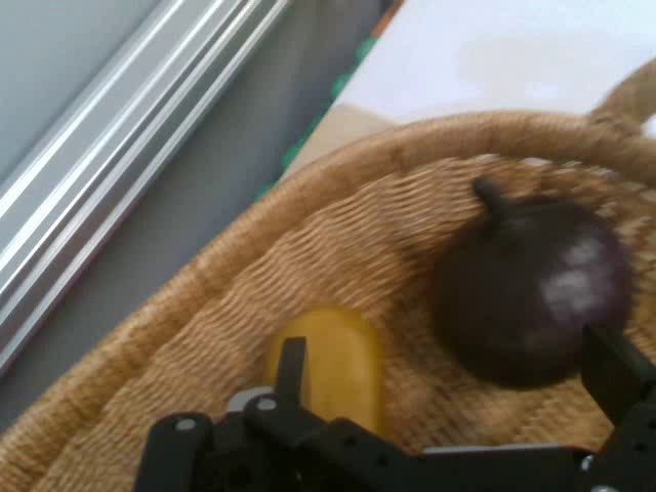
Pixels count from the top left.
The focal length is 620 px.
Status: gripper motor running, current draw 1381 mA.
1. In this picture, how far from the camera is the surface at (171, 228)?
23.8 inches.
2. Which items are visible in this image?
The image shows a woven basket, a dark purple round object, a yellow object, a silver metal rail, a white surface, and parts of a black gripper.
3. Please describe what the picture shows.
The picture shows a gripper above a woven basket that holds a dark purple round object with a stem and a smooth yellow object, with a metal rail and a white surface nearby.
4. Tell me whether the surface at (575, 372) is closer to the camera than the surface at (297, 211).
Yes.
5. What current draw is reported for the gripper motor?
1381 mA
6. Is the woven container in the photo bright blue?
No, the woven container is brown rather than bright blue.
